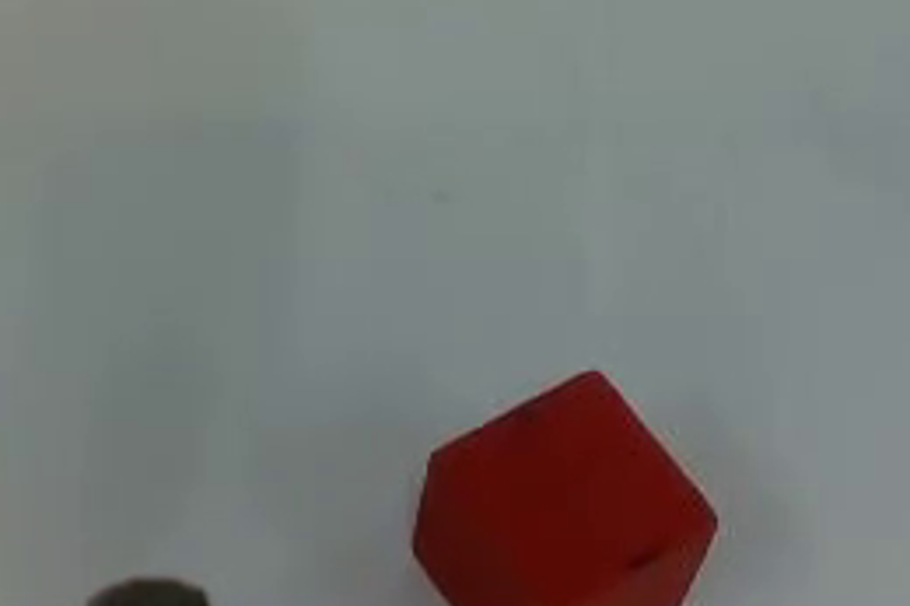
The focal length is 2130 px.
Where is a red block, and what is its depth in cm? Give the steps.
Location: (568, 530)
Opposite edges: (453, 604), (663, 453)
Apparent size = √((663 - 453)² + (604 - 453)²) = 259 px
Real size ≈ 6.6 cm
Distance from the camera = focal length · real size / apparent size = 2130 · 6.6 / 259 = 54.3 cm
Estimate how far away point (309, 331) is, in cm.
59.5
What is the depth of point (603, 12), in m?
0.684
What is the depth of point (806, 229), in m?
0.630
